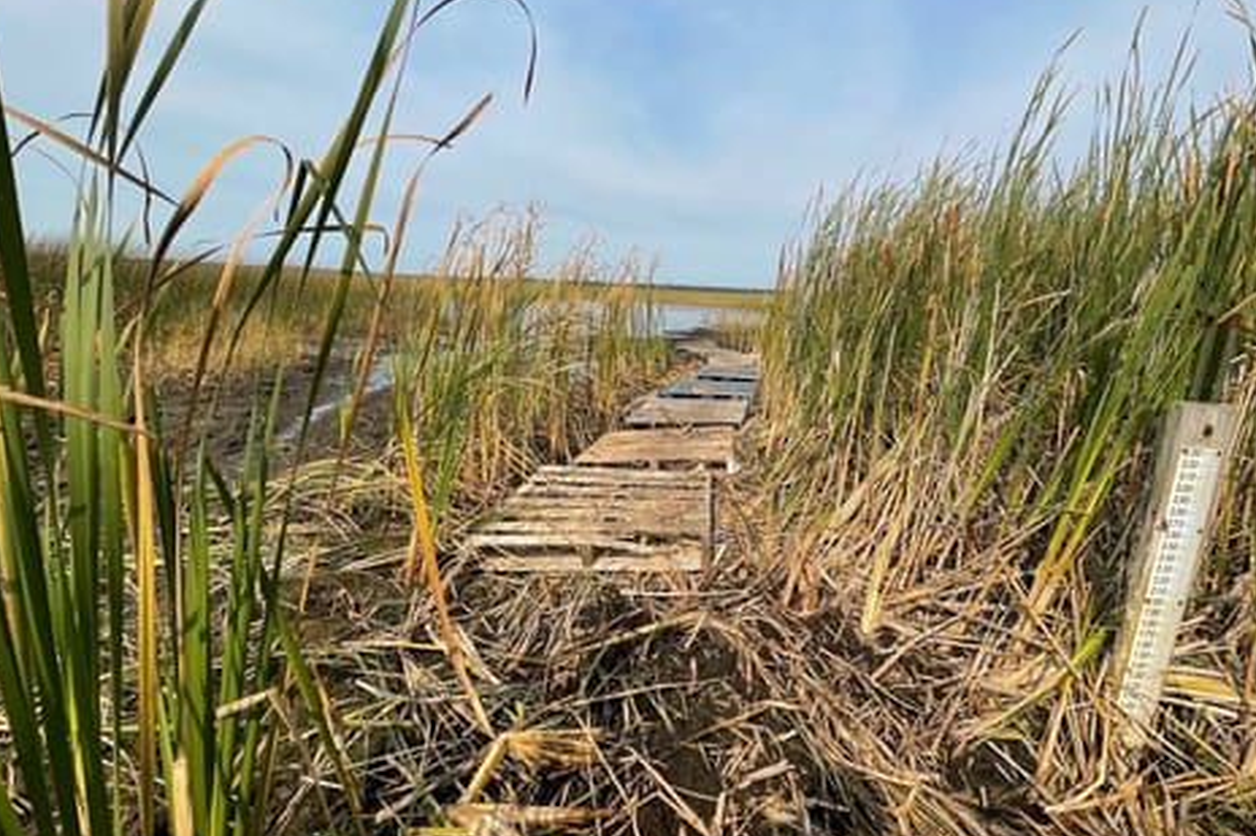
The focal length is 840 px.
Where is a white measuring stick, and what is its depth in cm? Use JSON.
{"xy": [1170, 553], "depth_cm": 227.0}
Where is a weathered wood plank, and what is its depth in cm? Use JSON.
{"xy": [599, 520], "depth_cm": 372.3}
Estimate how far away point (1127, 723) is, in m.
2.328
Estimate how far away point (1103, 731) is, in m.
2.363
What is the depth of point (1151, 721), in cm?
233.7
